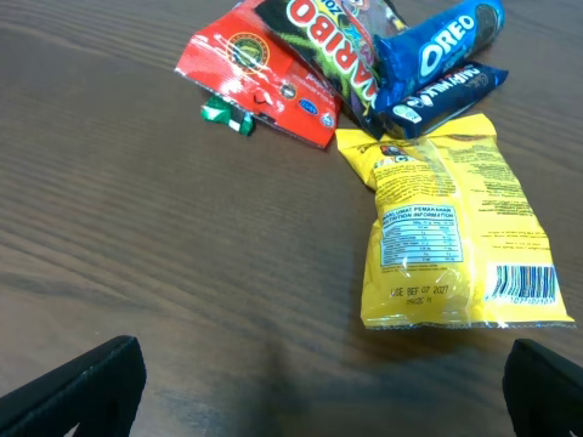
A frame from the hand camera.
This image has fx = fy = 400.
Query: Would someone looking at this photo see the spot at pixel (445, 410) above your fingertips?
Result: no
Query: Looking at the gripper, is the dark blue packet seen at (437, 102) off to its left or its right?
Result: right
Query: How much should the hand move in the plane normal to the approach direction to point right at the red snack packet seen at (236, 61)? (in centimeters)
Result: left: 5.7 centimetres, up: 5.1 centimetres
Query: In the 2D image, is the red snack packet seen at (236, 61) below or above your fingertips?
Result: above
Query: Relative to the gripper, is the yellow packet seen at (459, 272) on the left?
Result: no
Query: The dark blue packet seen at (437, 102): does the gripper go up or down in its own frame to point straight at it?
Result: up
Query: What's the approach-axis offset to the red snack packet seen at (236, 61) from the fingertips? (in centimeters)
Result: about 21.2 centimetres
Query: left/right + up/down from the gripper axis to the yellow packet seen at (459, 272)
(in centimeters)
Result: right: 6.8 centimetres, down: 3.6 centimetres
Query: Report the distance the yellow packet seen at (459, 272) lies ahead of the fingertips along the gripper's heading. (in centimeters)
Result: about 9.1 centimetres
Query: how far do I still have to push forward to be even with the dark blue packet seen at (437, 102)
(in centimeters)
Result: about 22.0 centimetres
